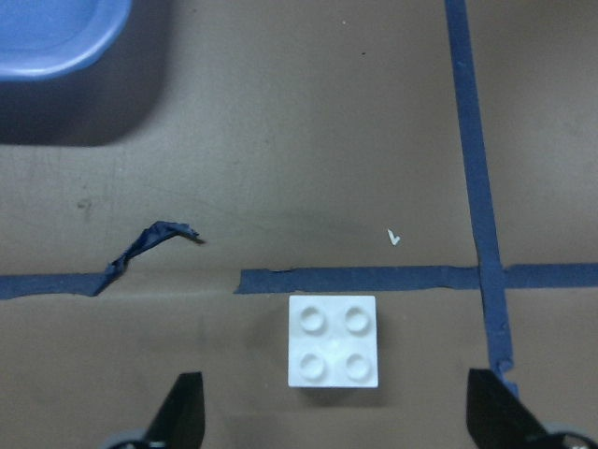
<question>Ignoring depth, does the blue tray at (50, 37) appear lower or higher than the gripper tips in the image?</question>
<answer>higher</answer>
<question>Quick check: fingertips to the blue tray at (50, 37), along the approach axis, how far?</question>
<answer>5.8 centimetres</answer>
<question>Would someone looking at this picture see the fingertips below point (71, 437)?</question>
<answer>no</answer>
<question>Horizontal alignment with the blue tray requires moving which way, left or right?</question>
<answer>left</answer>
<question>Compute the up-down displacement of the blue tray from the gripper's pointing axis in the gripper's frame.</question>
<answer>14.3 centimetres up</answer>
